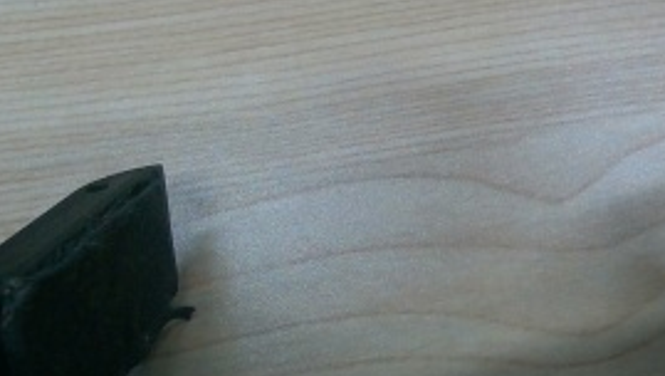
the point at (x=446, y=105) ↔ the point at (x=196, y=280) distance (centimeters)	7.8
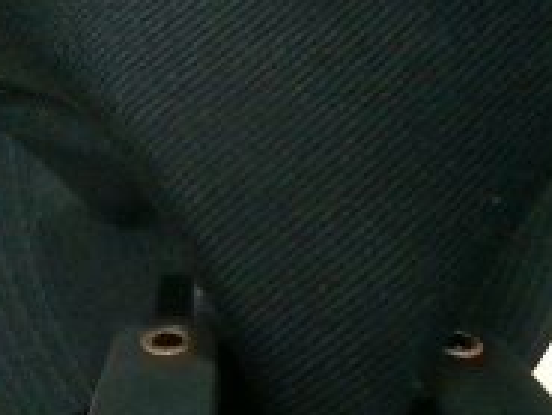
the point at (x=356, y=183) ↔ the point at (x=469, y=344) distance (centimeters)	2.9
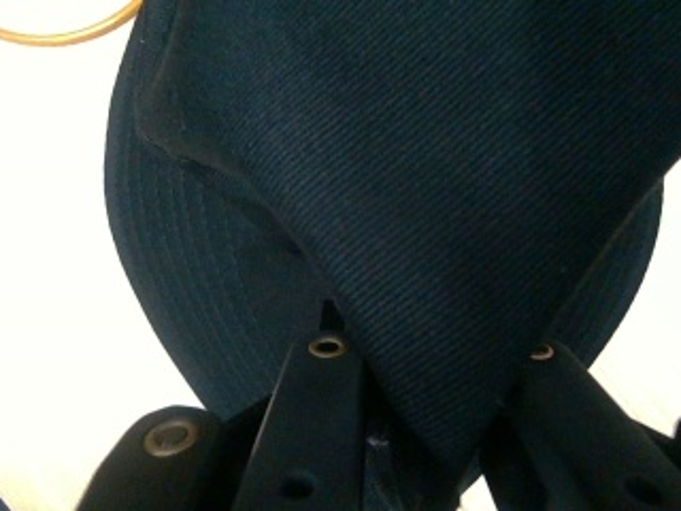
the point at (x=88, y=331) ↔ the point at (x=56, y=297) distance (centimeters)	2.5
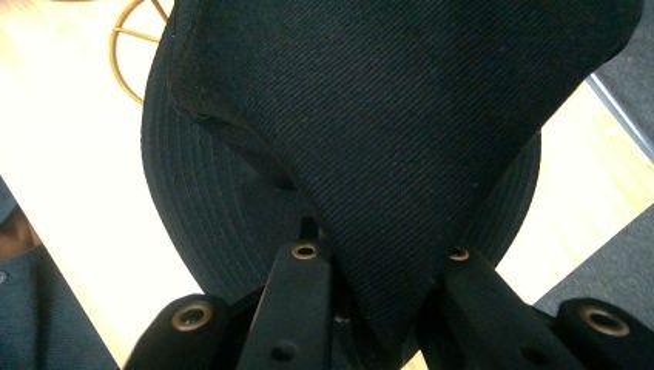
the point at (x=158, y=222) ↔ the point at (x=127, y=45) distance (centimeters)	20.2
